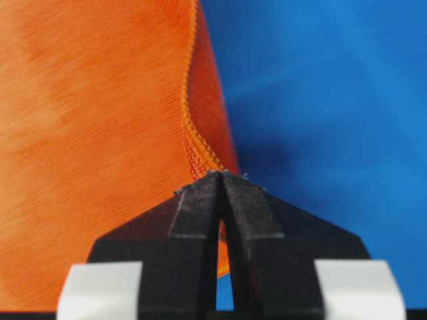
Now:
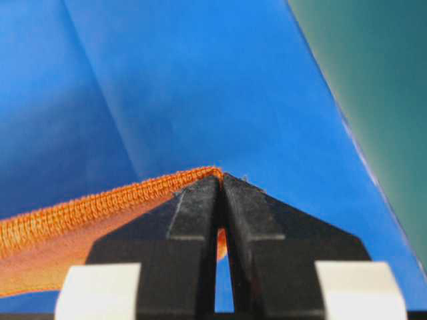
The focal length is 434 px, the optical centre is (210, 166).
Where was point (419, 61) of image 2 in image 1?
out of view
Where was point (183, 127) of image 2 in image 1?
out of view
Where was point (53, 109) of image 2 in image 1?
out of view
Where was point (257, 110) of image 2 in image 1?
out of view
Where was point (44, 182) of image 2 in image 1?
out of view
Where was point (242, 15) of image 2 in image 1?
out of view
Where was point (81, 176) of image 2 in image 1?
out of view
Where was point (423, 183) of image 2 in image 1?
out of view
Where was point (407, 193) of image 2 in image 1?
out of view
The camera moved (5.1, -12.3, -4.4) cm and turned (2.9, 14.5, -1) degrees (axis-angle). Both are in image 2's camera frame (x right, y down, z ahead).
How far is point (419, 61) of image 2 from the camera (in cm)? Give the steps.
Match in image 1: out of view, so can't triangulate
Estimated depth ≈ 35.7 cm
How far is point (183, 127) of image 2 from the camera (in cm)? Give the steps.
Match in image 1: out of view, so can't triangulate
Estimated depth ≈ 32.6 cm
